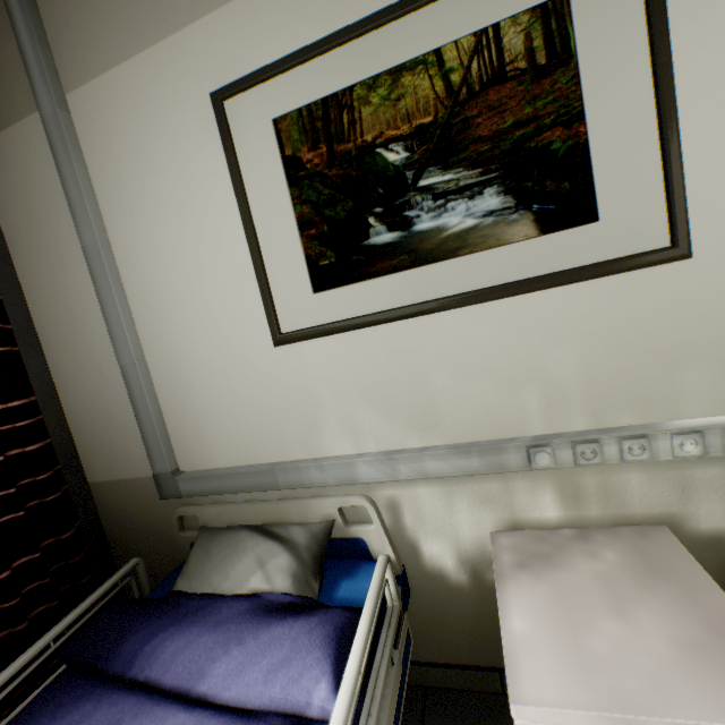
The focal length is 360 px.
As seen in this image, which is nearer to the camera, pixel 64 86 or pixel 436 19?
pixel 436 19

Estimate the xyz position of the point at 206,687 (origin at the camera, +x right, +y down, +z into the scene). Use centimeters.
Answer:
(-40, 84, 94)

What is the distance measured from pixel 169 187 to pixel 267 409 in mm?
928

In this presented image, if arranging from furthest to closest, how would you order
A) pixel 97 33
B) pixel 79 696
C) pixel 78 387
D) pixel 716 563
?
pixel 78 387 → pixel 97 33 → pixel 716 563 → pixel 79 696

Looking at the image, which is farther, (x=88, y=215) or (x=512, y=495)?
(x=88, y=215)

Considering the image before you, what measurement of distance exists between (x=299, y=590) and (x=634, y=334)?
1.29 meters

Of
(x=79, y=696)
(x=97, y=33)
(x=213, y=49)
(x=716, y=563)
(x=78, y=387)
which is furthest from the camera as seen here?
(x=78, y=387)

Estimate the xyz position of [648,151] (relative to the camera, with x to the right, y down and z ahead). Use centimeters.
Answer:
(76, -56, 97)

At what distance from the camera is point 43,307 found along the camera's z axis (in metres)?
1.67

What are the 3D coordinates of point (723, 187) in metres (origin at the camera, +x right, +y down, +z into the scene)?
(0.94, -0.46, 0.95)

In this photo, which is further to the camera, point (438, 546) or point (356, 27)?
point (438, 546)

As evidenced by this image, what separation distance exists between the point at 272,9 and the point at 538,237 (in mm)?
1115

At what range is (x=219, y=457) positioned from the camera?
1557 millimetres

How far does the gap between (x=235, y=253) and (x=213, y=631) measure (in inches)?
48.1

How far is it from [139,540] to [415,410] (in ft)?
5.08

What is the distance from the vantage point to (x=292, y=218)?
4.14 ft

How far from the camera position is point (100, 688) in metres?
1.02

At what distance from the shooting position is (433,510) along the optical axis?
1336mm

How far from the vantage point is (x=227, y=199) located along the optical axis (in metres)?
1.33

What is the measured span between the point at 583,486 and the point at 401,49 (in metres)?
1.47

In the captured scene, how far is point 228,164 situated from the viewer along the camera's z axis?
127cm

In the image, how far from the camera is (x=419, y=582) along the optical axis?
1.41 m

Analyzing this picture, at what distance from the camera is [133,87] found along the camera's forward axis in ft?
4.41
